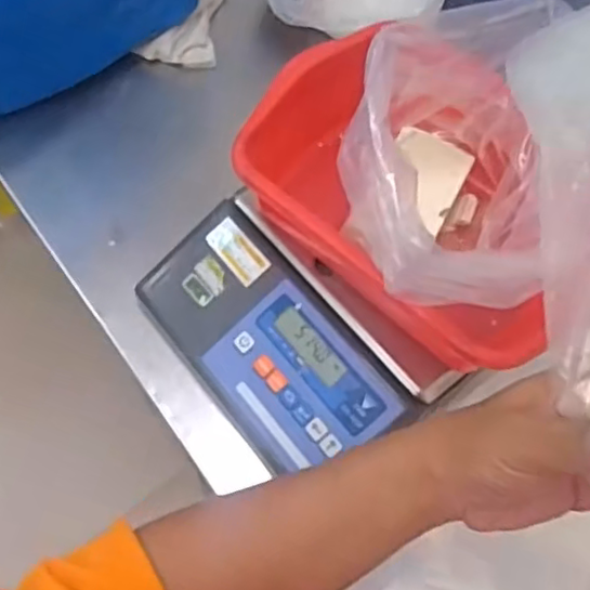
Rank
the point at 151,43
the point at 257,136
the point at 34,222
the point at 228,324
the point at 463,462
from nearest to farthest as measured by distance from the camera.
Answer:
the point at 463,462 → the point at 257,136 → the point at 228,324 → the point at 34,222 → the point at 151,43

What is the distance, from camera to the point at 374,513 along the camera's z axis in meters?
0.38

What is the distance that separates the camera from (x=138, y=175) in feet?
2.40

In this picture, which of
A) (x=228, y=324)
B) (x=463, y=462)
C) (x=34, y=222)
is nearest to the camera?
(x=463, y=462)

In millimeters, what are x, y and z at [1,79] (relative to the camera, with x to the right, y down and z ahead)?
(-313, -230, 692)

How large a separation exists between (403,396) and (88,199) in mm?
381

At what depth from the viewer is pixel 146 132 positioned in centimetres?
74.2

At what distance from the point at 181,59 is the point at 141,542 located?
588 millimetres

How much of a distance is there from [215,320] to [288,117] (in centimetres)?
18.9

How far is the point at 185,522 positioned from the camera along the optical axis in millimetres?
386

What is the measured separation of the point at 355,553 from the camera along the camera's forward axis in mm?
383

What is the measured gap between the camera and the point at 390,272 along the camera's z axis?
416 mm

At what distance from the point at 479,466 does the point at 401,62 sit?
26.0 centimetres

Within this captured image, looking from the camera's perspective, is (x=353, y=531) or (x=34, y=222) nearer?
(x=353, y=531)

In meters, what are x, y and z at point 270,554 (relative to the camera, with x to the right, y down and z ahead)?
(-0.015, 0.133, 0.374)

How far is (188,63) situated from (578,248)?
0.58 metres

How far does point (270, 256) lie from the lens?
2.031ft

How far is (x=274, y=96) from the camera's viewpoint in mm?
558

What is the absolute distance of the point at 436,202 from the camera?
1.857 feet

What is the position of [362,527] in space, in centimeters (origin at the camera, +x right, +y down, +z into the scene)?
(3.3, 12.0, 38.0)

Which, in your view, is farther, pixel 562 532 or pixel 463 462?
pixel 562 532

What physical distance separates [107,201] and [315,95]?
0.26m

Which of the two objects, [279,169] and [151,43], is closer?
[279,169]
